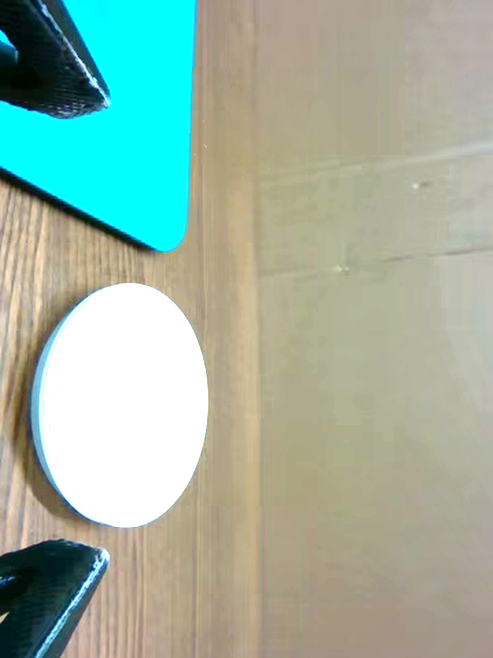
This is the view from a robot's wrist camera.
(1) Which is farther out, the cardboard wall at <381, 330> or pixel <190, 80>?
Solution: the cardboard wall at <381, 330>
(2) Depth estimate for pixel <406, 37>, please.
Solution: 24.4 inches
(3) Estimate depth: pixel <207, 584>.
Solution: 18.1 inches
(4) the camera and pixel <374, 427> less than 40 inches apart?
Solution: yes
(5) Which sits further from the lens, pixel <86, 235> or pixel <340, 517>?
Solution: pixel <340, 517>
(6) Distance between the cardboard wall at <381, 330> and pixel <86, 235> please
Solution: 15.1 inches
